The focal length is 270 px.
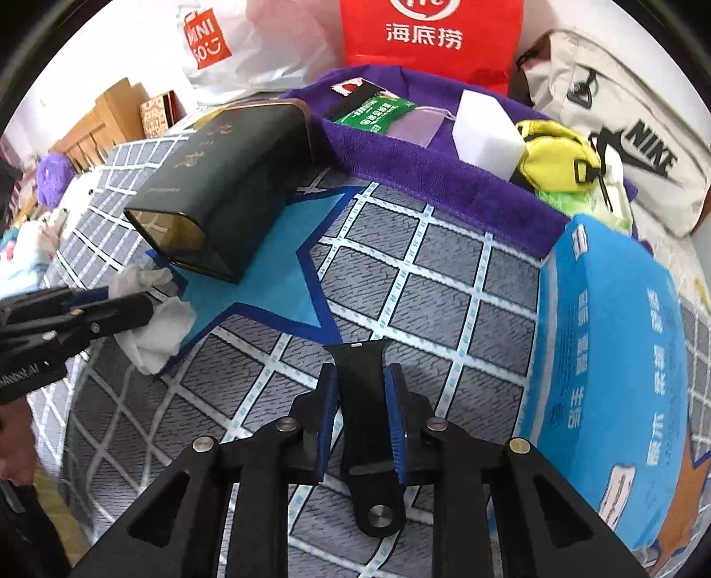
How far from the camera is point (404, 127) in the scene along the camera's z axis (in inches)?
8.24

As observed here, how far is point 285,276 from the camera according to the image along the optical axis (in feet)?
0.50

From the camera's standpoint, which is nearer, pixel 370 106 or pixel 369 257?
pixel 369 257

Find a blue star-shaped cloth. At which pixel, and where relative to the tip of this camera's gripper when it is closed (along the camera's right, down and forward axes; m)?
(267, 267), offset (-0.057, -0.058, 0.027)

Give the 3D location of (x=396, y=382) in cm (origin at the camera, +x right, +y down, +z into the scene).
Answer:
(1.4, 3.2, 10.5)

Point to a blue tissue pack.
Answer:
(613, 356)

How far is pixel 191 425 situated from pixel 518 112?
15.74 inches

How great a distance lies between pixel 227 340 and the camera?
13.4cm

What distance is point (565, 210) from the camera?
5.34 inches

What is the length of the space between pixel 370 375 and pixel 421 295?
0.05m

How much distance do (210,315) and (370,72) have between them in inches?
13.36

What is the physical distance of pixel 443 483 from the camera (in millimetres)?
54

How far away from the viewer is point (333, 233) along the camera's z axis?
0.16 meters

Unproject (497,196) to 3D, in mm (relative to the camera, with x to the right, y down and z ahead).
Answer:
(80, -63, 139)

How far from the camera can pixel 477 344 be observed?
5.13 inches

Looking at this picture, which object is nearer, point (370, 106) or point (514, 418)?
point (514, 418)

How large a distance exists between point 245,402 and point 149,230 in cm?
11.9

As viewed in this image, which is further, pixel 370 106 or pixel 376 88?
pixel 376 88

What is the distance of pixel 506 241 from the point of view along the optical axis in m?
0.16
